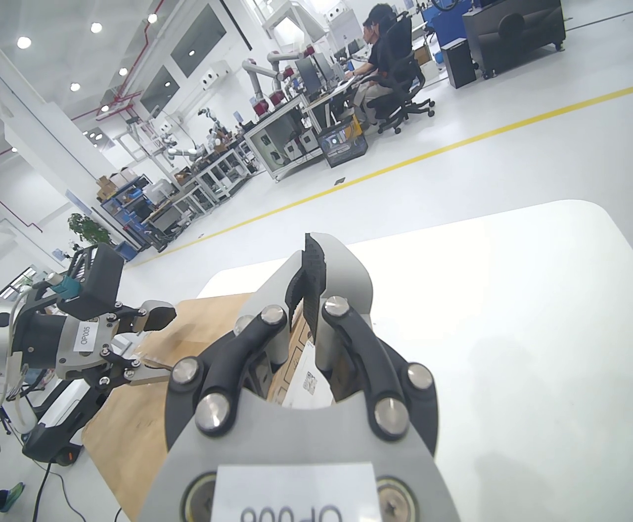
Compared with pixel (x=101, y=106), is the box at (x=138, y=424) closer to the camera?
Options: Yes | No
Yes
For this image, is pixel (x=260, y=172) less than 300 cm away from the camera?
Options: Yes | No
No
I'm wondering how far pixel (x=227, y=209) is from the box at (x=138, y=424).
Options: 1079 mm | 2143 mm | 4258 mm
4258 mm
